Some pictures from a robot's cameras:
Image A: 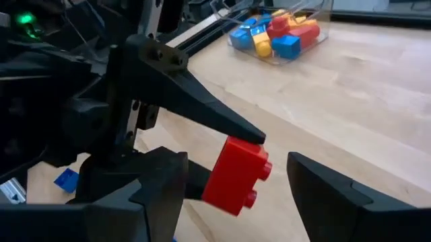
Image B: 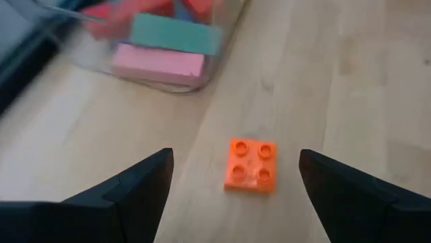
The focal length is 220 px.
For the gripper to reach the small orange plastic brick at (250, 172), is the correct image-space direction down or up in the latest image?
down
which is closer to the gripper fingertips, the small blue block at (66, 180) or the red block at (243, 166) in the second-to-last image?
red block
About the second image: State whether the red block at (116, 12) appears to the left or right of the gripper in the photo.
left
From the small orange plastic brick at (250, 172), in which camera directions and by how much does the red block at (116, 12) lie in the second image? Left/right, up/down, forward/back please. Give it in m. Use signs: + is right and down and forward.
(-0.107, -0.125, +0.045)
